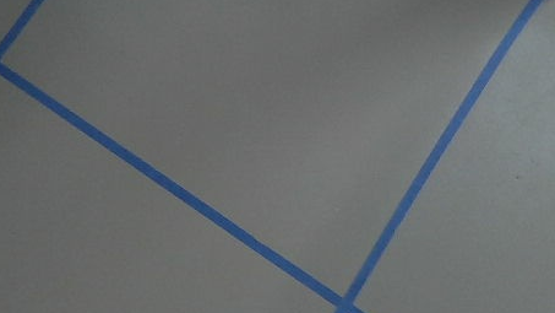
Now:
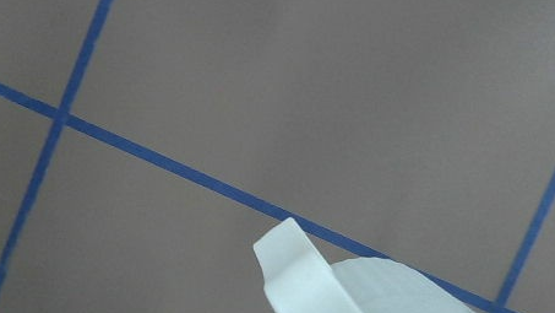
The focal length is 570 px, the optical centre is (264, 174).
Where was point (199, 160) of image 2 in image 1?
[99, 119]
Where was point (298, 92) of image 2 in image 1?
[196, 77]
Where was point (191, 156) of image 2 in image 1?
[93, 115]
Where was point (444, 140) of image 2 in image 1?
[316, 139]
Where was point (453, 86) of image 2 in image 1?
[330, 94]
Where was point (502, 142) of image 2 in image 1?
[368, 150]
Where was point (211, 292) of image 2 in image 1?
[83, 241]
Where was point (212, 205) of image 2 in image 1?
[102, 161]
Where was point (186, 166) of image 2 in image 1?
[87, 122]
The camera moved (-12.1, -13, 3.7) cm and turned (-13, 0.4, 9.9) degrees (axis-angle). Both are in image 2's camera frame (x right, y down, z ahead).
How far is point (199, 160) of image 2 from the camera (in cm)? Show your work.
Same point in image 1: (99, 119)
Lens distortion: small
With the camera's turn undone = (99, 119) rotated by (13, -0.4, -9.9) degrees = (69, 15)
Shift in y = 15 - 160 = -145 px
Pixels from centre = 15 - 174 = -159 px
Depth = (focal length * move down - pixels from centre * move ahead) / shift = (570 * (-13) - (-159) * 3.7) / (-145) = (-7410 - (-588.3)) / (-145) = -6821.7 / (-145) = 47.0 cm
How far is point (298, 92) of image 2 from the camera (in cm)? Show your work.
Same point in image 1: (196, 77)
Lens distortion: small
With the camera's turn undone = (196, 77) rotated by (13, -0.4, -9.9) degrees = (159, -49)
Shift in y = -49 - 92 = -141 px
Pixels from centre = -49 - 174 = -223 px
Depth = (focal length * move down - pixels from centre * move ahead) / shift = (570 * (-13) - (-223) * 3.7) / (-141) = (-7410 - (-825.1)) / (-141) = -6584.9 / (-141) = 46.7 cm
